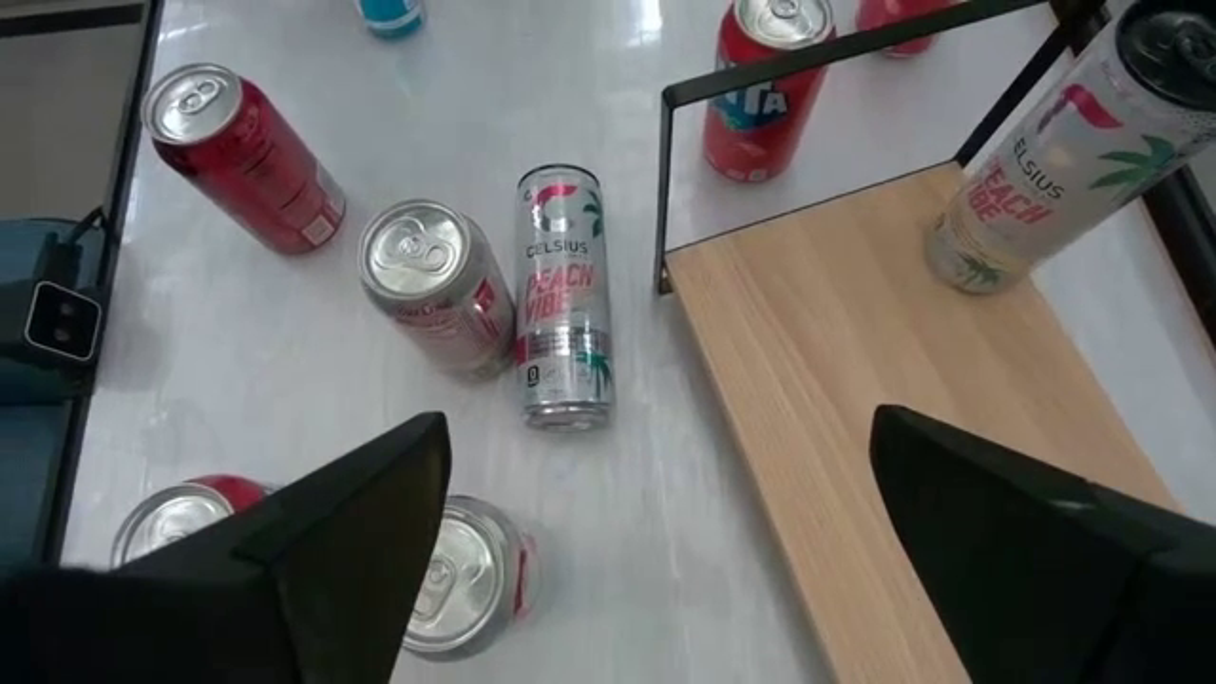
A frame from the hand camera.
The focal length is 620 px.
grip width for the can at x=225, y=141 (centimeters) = 6.2
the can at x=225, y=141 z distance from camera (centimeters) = 32.8
